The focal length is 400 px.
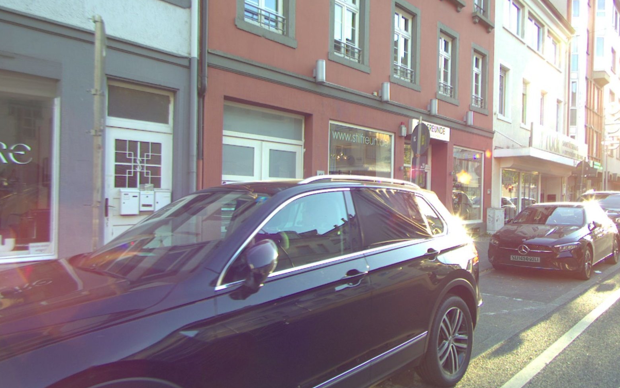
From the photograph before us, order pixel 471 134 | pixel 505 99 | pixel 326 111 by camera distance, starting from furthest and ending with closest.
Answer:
pixel 505 99
pixel 471 134
pixel 326 111

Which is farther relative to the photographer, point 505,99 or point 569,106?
point 569,106

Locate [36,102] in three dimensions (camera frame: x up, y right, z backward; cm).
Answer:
(114, -357, -515)

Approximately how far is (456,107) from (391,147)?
12.0ft

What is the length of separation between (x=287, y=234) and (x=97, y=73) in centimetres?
219

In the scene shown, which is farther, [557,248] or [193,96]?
[557,248]

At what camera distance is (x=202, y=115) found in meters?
6.65

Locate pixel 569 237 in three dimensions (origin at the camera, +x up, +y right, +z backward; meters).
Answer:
(-0.78, 4.88, -7.46)

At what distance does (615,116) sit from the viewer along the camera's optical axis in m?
26.9

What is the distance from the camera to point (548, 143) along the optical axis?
15.2 metres

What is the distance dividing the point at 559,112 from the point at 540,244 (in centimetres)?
1574

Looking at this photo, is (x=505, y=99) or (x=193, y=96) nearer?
(x=193, y=96)

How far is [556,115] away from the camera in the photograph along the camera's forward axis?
64.9 ft

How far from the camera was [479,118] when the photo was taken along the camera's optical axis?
1383 cm

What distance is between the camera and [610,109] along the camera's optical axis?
91.9 ft

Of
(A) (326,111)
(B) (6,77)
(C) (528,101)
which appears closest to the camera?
(B) (6,77)

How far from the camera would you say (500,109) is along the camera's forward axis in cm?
1572

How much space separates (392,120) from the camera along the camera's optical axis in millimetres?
10349

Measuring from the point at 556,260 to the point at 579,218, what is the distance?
2697 mm

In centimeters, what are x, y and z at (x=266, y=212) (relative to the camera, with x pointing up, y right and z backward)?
(-10, -24, -214)

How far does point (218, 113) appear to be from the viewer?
22.5 feet

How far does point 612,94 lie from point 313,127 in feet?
99.6

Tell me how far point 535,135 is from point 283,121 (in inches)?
416
